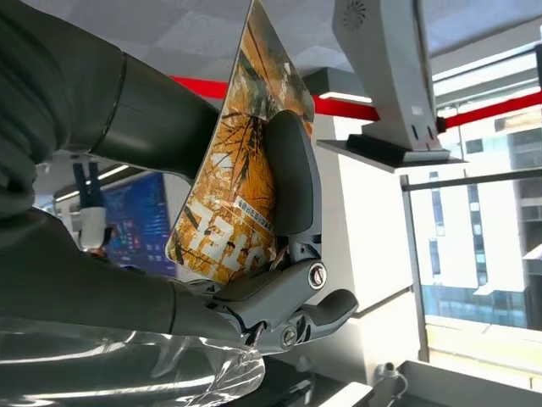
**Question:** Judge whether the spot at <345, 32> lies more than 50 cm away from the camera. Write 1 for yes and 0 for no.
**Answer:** 1

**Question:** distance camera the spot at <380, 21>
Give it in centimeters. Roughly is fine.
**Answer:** 109 cm or so.

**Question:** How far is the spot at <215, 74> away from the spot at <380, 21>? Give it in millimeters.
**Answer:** Just about 1851 mm.

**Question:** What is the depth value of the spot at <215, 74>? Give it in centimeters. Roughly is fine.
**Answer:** Approximately 274 cm.

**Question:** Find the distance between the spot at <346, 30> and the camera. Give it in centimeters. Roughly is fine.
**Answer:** It's 120 cm away.

